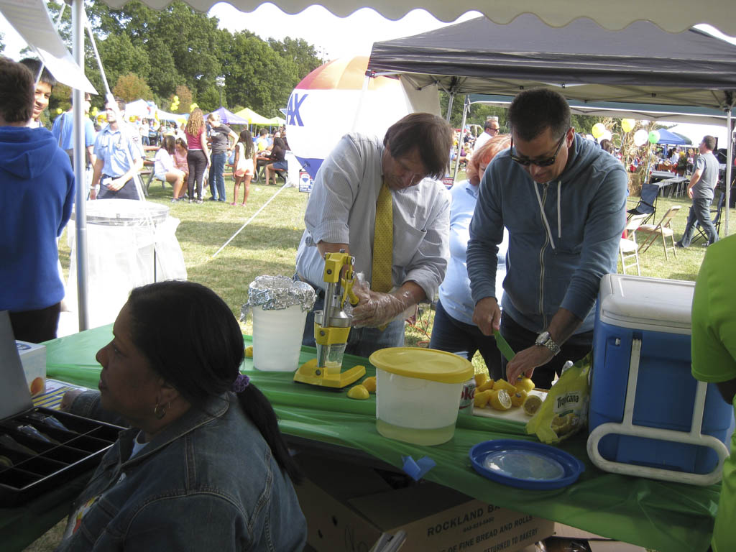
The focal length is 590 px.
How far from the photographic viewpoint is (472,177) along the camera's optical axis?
3.10 metres

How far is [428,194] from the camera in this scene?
7.68ft

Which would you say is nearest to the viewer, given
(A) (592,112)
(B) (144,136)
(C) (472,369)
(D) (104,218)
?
(C) (472,369)

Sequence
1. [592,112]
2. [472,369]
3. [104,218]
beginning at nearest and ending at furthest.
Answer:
[472,369] < [104,218] < [592,112]

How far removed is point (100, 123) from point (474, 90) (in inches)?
316

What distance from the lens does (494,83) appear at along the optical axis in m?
4.81

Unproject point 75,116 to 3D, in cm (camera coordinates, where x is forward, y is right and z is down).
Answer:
(295, -146, -79)

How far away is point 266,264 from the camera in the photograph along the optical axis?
7.34 metres

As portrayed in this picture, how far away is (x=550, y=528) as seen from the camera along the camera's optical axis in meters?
1.76

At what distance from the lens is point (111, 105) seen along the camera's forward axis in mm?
3973

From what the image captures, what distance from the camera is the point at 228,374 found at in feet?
3.67

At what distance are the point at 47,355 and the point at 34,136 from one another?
3.18ft

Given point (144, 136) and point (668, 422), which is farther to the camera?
point (144, 136)

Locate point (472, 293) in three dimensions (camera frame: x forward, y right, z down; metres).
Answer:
(2.28, 0.40, 0.07)

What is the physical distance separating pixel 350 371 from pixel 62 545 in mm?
1004

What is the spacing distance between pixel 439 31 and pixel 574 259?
2.47 m

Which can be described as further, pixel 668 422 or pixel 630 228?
pixel 630 228

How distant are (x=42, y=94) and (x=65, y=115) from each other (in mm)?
2315

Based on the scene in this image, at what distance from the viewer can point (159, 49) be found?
164 feet

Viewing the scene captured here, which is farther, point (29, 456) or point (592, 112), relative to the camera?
point (592, 112)

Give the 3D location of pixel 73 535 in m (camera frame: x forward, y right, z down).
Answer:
(1.09, -0.54, 0.48)

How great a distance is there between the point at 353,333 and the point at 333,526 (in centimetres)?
85

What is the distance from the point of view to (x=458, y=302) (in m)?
2.83
